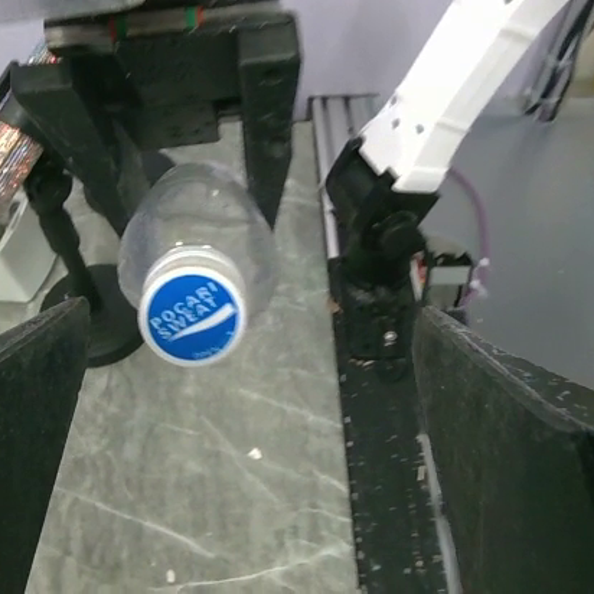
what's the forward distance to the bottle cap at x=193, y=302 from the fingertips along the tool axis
0.7 cm
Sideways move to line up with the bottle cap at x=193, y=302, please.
left by 1.6 cm
